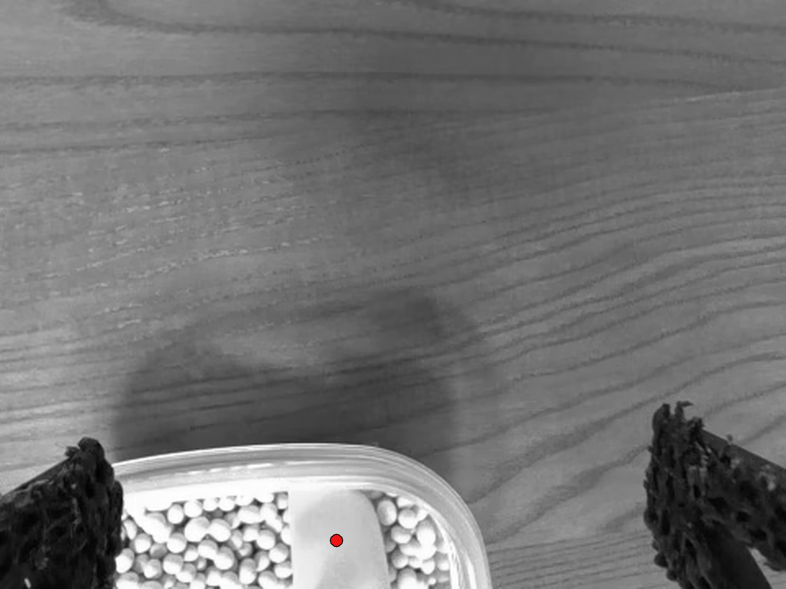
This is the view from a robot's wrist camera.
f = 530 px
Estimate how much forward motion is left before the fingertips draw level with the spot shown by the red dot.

About 4.6 cm.

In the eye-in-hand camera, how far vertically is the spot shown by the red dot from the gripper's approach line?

6.9 cm down.

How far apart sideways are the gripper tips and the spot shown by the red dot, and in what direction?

1.0 cm to the left.

